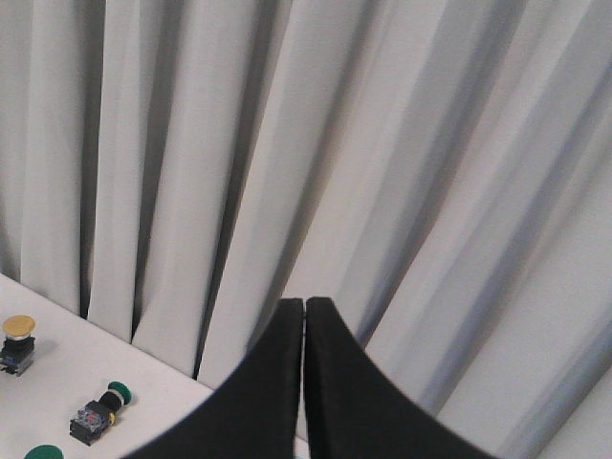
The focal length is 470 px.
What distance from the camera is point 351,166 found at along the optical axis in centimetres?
51.3

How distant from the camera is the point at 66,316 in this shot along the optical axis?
779 mm

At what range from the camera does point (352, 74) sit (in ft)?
1.68

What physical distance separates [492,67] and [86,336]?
2.277ft

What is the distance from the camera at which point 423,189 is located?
1.735ft

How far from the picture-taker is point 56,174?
0.67 m

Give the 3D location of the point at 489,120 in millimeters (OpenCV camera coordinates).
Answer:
(186, -98, 474)

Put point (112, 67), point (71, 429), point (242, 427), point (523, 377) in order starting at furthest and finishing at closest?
point (71, 429)
point (112, 67)
point (523, 377)
point (242, 427)

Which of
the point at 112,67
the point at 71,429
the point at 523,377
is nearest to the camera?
the point at 523,377

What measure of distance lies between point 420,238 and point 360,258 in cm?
7.2

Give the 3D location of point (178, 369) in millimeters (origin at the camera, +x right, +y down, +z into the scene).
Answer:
(-197, 239, 750)

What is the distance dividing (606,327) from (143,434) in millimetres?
577

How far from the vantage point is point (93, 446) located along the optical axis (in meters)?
0.61

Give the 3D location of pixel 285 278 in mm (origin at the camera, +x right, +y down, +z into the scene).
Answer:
(-23, 81, 631)

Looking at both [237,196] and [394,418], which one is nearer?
[394,418]

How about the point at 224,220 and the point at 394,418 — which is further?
the point at 224,220

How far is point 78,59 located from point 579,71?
0.57 m

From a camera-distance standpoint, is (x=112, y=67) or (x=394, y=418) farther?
(x=112, y=67)

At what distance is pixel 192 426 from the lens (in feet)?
0.21

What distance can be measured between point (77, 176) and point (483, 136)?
54.3 centimetres

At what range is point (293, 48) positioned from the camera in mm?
476

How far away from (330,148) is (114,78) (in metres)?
0.27

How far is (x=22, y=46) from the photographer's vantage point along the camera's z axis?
2.139ft
